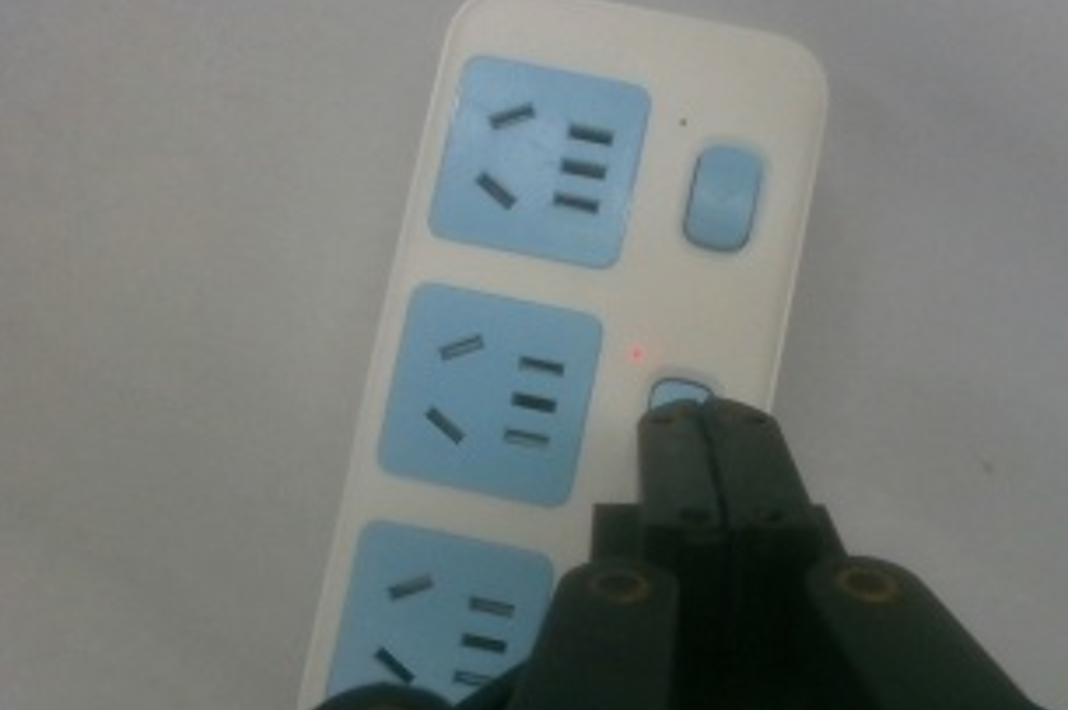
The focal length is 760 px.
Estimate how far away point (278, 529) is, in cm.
16.0
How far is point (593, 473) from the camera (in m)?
0.13
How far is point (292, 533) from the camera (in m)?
0.16
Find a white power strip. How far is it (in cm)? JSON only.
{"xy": [590, 292], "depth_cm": 13.3}
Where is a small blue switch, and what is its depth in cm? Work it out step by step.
Position in the image: (730, 166)
Endpoints: (713, 250), (733, 147)
Size in the image = √((733 - 713)² + (250 - 147)²) = 105 px
True size ≈ 1.9 cm
Depth = focal length × true size / size in the image = 760 × 1.9 / 105 = 13.8 cm
